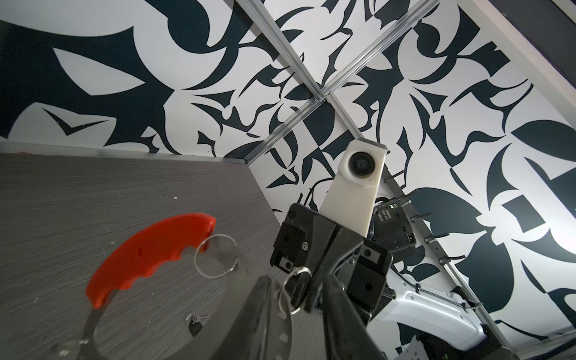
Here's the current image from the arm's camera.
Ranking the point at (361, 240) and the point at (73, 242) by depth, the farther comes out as the point at (73, 242).
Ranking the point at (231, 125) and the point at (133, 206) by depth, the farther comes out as the point at (231, 125).
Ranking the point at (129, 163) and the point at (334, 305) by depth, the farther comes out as the point at (129, 163).
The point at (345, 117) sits seventy-eight centimetres from the camera.
